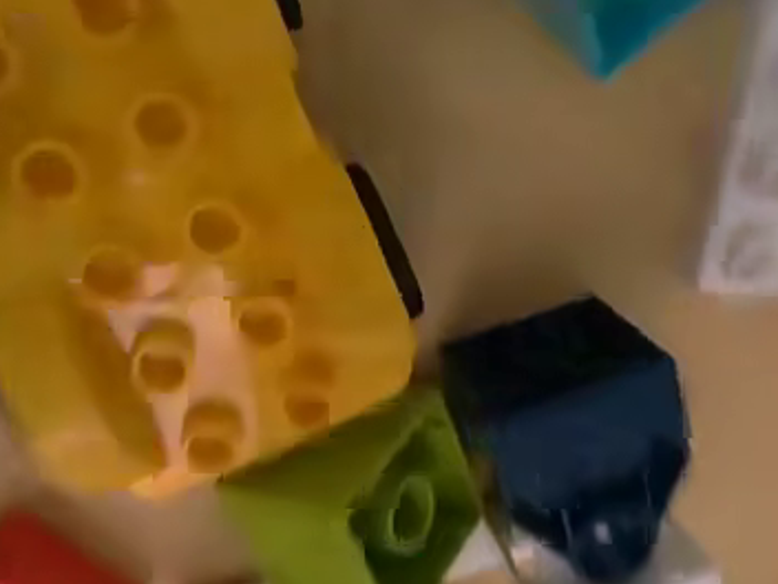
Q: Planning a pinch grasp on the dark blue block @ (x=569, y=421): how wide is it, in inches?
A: 1.4 in
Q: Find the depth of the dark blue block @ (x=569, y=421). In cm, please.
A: 14.0 cm
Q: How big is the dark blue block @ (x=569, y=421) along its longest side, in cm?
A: 5.0 cm
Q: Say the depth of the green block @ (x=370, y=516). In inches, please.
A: 5.8 in
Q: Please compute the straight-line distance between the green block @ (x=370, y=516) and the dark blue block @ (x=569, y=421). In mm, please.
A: 37 mm
